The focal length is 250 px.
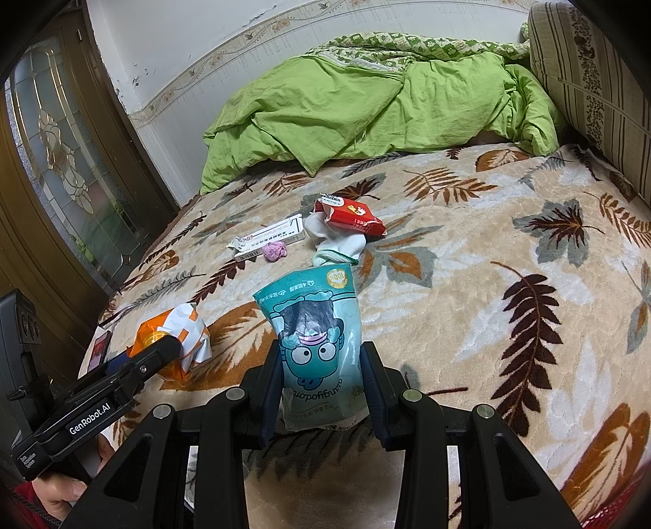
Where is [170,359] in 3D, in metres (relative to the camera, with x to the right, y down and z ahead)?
(-0.109, 0.057, 0.151)

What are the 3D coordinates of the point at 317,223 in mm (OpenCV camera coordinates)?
(-4, -69, 298)

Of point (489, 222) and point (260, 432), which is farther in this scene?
point (489, 222)

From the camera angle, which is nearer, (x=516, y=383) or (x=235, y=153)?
(x=516, y=383)

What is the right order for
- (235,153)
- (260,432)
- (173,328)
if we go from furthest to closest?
(235,153) > (173,328) > (260,432)

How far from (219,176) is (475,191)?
715 mm

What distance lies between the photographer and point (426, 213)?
0.310 metres

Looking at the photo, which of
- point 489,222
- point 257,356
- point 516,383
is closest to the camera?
point 516,383

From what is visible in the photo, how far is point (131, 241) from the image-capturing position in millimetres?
847

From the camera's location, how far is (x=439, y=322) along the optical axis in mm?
192

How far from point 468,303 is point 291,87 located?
605 millimetres

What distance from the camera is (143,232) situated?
2.981 ft

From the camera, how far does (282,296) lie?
0.116 m

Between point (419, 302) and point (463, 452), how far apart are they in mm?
167

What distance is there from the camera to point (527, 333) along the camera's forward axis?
0.479 feet

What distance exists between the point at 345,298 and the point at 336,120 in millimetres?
514

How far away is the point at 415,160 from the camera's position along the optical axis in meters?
0.451

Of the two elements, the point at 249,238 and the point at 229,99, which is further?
the point at 229,99

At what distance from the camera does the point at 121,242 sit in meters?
0.801

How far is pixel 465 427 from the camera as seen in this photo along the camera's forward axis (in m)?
0.062

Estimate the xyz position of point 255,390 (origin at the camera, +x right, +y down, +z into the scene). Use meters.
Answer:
(-0.023, 0.039, 0.082)

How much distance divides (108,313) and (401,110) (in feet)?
2.821

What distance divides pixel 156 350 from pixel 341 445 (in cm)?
14.5
